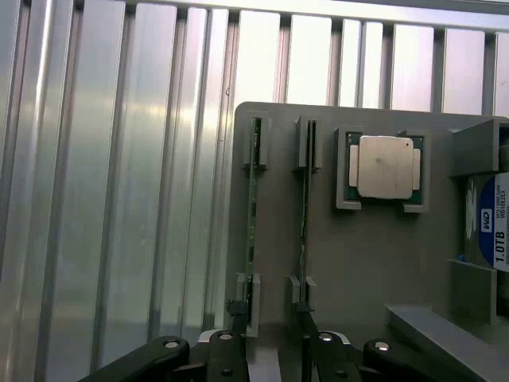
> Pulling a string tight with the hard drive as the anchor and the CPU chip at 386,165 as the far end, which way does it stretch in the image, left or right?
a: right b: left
b
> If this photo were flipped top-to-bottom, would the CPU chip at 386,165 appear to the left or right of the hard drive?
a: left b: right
a
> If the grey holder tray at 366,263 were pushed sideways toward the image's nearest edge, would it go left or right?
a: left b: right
b
